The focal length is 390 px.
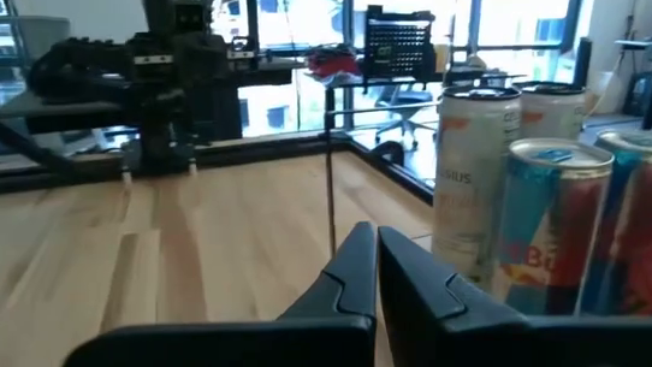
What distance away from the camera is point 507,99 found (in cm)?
25.4

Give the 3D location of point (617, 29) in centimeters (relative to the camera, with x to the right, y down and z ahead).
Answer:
(352.2, -185.9, 444.0)

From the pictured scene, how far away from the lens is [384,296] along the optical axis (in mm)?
89

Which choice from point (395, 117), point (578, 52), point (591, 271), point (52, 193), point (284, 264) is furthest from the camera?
point (578, 52)

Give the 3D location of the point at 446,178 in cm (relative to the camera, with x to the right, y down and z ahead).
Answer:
(8.9, -0.4, 28.2)

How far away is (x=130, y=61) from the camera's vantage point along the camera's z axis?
0.557m

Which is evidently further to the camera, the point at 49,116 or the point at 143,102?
the point at 49,116

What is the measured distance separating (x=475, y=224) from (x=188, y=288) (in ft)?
0.936

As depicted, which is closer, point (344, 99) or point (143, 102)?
point (143, 102)

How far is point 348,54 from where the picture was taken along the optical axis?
9.143 feet

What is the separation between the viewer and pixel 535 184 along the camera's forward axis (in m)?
0.203

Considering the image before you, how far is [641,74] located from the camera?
4535 mm

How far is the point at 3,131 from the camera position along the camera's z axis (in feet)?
2.034

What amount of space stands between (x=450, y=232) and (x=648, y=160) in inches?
5.18

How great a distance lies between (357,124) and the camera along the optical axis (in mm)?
3931

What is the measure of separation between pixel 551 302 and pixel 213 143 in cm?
73.9

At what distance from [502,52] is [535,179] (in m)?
5.053

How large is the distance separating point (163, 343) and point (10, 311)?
451 millimetres

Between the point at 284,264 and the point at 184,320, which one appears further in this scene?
the point at 284,264

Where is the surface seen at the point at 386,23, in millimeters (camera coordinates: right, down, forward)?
(378, -990, 2370)

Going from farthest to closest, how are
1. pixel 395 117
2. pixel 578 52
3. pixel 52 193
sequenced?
pixel 578 52
pixel 395 117
pixel 52 193

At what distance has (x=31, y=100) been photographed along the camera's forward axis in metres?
1.034

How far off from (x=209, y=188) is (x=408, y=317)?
61.6cm
